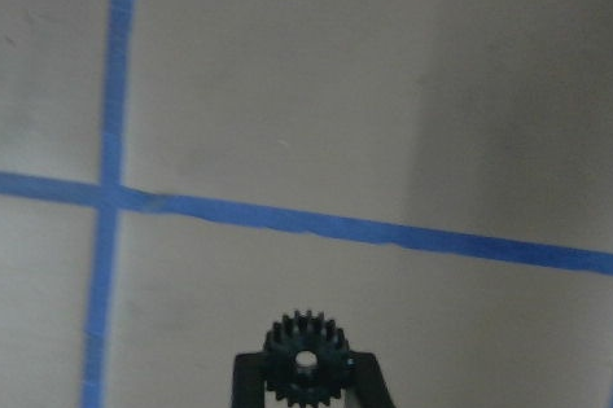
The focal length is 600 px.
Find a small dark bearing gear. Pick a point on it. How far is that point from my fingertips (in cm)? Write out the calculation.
Where the fingertips would meet: pixel (303, 391), depth: about 16.0 cm
Small dark bearing gear: pixel (306, 349), depth: about 15.4 cm
Ahead = object depth - fingertip depth = 15.4 - 16.0 = -0.6 cm
Right of the fingertips: about 0.0 cm
Down from the fingertips: about -1.3 cm
Total distance = sqrt(ahead^2 + right^2 + down^2) = sqrt((-0.6)^2 + 0.0^2 + (-1.3)^2) = 1.4 cm
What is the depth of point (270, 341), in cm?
15.7
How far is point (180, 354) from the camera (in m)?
0.27
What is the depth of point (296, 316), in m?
0.16
